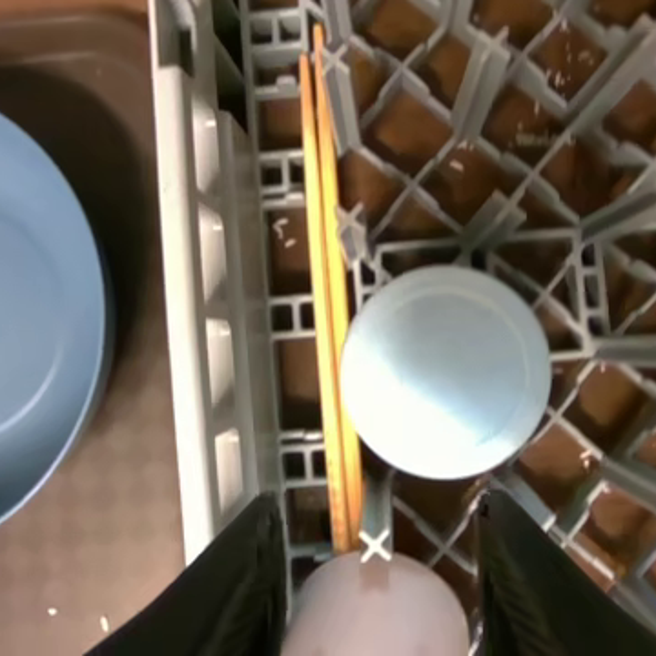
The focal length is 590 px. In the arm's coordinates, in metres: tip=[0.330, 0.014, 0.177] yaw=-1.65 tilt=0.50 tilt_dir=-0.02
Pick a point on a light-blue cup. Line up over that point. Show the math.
Light-blue cup: pixel (449, 372)
Where the gripper would land: (381, 427)
Offset right in the image ~ 0.020 m
Offset up in the image ~ 0.027 m
Image right, in the arm's axes = (cos(yaw), sin(yaw)) = (cos(-1.65), sin(-1.65)) = (-0.079, -0.997)
Image up, in the arm's axes = (-sin(yaw), cos(yaw)) = (0.997, -0.079)
Move = offset right * image right + offset up * image up = 0.020 * (-0.079, -0.997) + 0.027 * (0.997, -0.079) = (0.025, -0.022) m
Target = tip + move = (0.330, 0.014) + (0.025, -0.022) = (0.355, -0.008) m
Length of the move = sqrt(0.025**2 + (-0.022)**2) = 0.033 m
Lined up before the move (within 0.02 m)? 0.033 >= 0.02, so no
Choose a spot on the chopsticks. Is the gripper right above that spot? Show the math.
Chopsticks: pixel (334, 274)
Where the gripper would land: (381, 427)
Offset right in the image ~ -0.020 m
Offset up in the image ~ 0.069 m
Image right, in the arm's axes = (cos(yaw), sin(yaw)) = (cos(-1.65), sin(-1.65)) = (-0.079, -0.997)
Image up, in the arm's axes = (-sin(yaw), cos(yaw)) = (0.997, -0.079)
Move = offset right * image right + offset up * image up = -0.020 * (-0.079, -0.997) + 0.069 * (0.997, -0.079) = (0.070, 0.014) m
Target = tip + move = (0.330, 0.014) + (0.070, 0.014) = (0.400, 0.028) m
Length of the move = sqrt(0.070**2 + 0.014**2) = 0.071 m
Lined up (within 0.02 m)? 0.071 >= 0.02, so no
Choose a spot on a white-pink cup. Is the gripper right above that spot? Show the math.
White-pink cup: pixel (378, 611)
Where the gripper would land: (381, 427)
Offset right in the image ~ 0.001 m
Offset up in the image ~ -0.059 m
Image right, in the arm's axes = (cos(yaw), sin(yaw)) = (cos(-1.65), sin(-1.65)) = (-0.079, -0.997)
Image up, in the arm's axes = (-sin(yaw), cos(yaw)) = (0.997, -0.079)
Move = offset right * image right + offset up * image up = 0.001 * (-0.079, -0.997) + (-0.059) * (0.997, -0.079) = (-0.059, 0.004) m
Target = tip + move = (0.330, 0.014) + (-0.059, 0.004) = (0.271, 0.018) m
Length of the move = sqrt((-0.059)**2 + 0.004**2) = 0.059 m
Lined up (within 0.02 m)? 0.059 >= 0.02, so no
